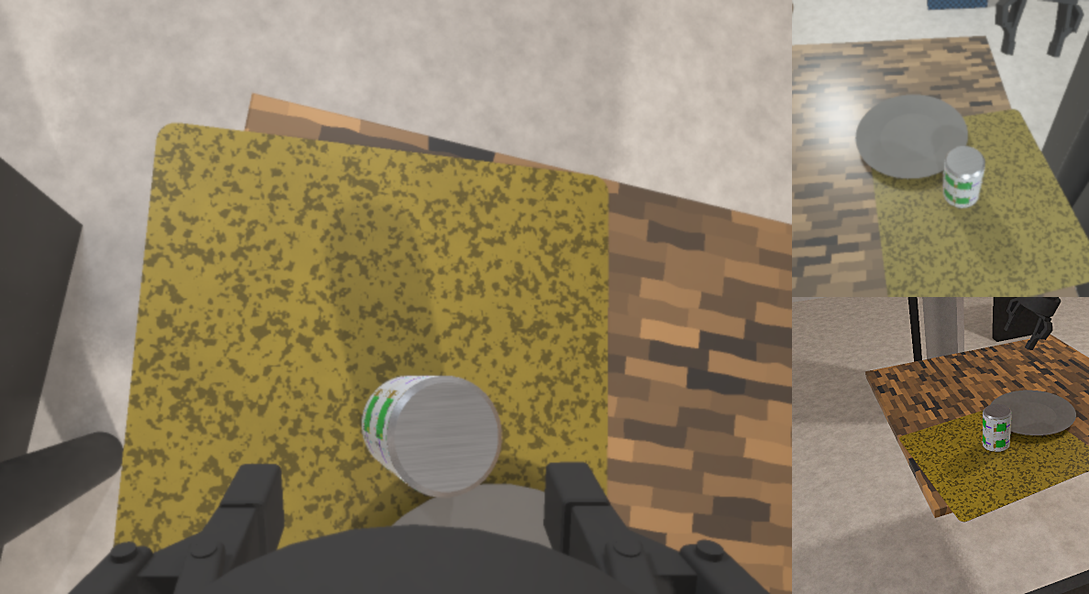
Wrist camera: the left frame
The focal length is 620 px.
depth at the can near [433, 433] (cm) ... 37
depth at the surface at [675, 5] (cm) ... 154
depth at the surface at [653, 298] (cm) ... 54
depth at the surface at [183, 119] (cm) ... 126
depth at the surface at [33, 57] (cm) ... 121
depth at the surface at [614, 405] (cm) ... 52
